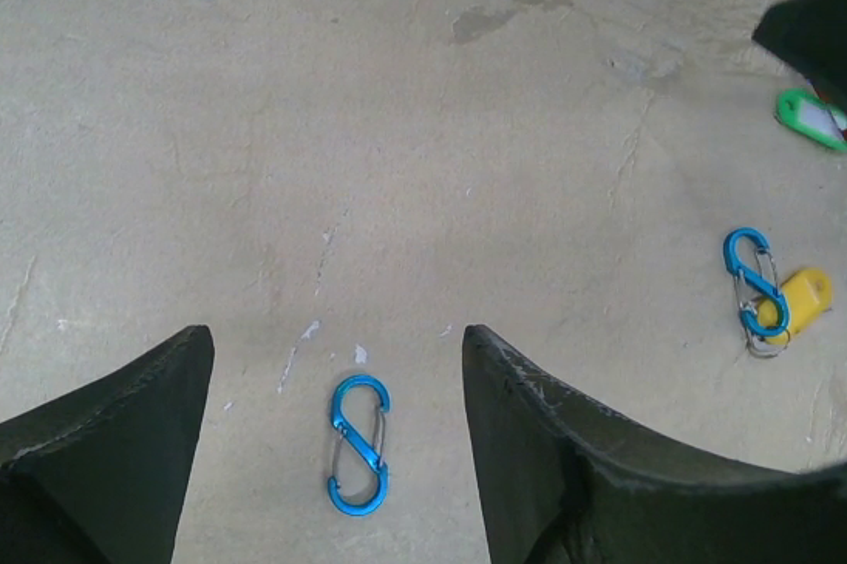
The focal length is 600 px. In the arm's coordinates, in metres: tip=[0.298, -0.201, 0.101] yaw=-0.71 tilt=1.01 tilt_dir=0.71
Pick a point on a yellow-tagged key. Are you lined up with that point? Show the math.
Yellow-tagged key: pixel (806, 291)
Where the gripper would land if it went straight down: (292, 337)
Offset right in the picture ≈ 0.246 m
Offset up in the picture ≈ 0.021 m
Picture right, in the arm's axes = (cos(yaw), sin(yaw)) = (cos(-0.71), sin(-0.71)) = (0.758, -0.652)
Picture up, in the arm's axes = (-sin(yaw), cos(yaw)) = (0.652, 0.758)
Move = offset right × picture right + offset up × picture up = 0.246 × (0.758, -0.652) + 0.021 × (0.652, 0.758) = (0.200, -0.144) m
New position = tip + move = (0.298, -0.201) + (0.200, -0.144) = (0.498, -0.345) m
Length of the move = √(0.200² + (-0.144)²) = 0.246 m
Lined up (within 0.02 m)? 0.246 ≥ 0.02, so no
